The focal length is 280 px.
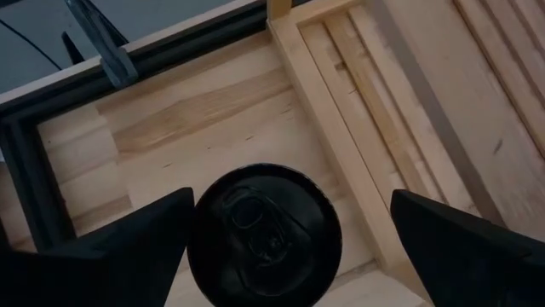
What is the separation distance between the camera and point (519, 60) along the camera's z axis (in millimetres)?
271

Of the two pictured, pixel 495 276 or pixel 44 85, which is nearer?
pixel 495 276

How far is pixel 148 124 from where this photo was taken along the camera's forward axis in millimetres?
255

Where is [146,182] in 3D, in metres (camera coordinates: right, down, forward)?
(-0.115, 0.024, 0.248)

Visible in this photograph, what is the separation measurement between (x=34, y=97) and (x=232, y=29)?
0.189 m

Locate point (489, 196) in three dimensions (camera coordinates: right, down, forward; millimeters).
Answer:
(198, 37, 252)

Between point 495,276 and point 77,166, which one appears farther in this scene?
point 77,166

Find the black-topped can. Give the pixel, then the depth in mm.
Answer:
[265,236], 96 mm

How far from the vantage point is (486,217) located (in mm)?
246

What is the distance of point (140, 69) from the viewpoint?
0.257 metres

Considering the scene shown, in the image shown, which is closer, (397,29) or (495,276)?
(495,276)

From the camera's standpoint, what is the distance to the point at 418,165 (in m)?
0.256

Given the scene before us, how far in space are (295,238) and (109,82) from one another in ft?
0.805

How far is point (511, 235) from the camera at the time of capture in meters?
0.070

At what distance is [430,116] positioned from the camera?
10.32 inches

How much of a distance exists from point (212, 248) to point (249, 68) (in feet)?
0.672

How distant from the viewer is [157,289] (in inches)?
3.09

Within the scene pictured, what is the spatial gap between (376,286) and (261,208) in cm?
19.9
